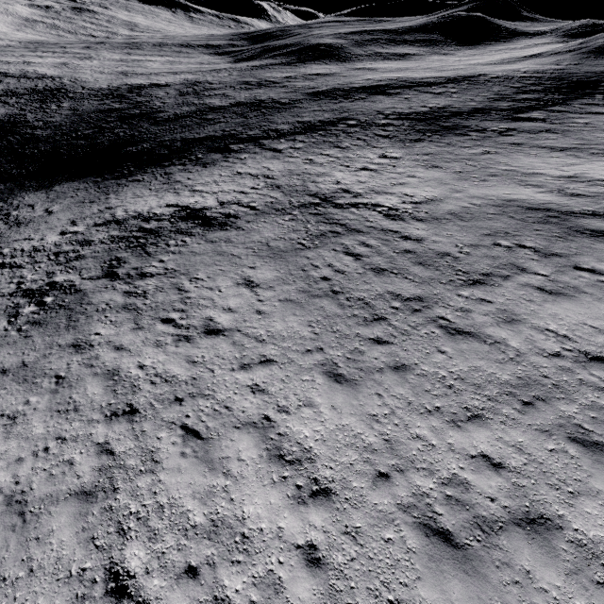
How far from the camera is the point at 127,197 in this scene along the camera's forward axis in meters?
26.8

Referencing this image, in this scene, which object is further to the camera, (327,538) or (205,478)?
(205,478)

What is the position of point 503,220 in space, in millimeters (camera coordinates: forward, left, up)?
(14867, -9919, 4019)

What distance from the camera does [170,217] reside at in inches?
840

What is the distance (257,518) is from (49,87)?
9097 centimetres

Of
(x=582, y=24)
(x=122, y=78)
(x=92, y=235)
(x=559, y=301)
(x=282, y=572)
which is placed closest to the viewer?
(x=282, y=572)

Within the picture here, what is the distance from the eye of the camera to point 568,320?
31.1 feet

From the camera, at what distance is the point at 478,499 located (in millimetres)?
6047

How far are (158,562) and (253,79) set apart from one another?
72.9 m

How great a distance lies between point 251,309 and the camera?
1190 cm

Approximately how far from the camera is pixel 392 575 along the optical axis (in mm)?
5312

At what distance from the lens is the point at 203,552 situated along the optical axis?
19.2 ft

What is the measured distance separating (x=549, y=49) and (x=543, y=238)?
59.5m

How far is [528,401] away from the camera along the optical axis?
24.8ft

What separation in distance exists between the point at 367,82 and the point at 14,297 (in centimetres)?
5217

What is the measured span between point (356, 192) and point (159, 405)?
54.8 ft

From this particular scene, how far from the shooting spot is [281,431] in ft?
25.2

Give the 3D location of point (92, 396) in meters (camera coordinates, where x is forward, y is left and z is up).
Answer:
(9.43, 6.56, -2.96)

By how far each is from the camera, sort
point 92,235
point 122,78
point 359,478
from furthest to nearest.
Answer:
1. point 122,78
2. point 92,235
3. point 359,478

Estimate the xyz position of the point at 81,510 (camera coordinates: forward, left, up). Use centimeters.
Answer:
(677, 494, -466)

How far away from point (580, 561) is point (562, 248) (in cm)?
1158

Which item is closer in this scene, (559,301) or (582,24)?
(559,301)

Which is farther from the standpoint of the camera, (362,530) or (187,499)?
(187,499)
